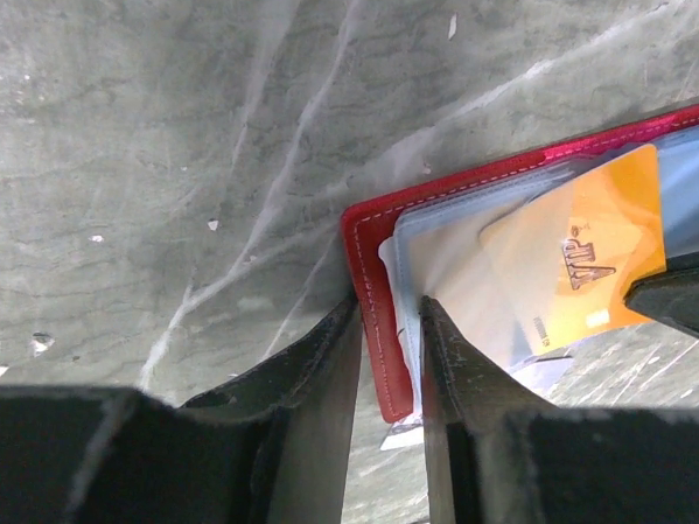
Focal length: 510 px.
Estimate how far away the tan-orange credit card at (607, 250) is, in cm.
16.3
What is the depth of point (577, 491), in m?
0.03
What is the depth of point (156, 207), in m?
0.10
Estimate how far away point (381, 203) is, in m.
0.13
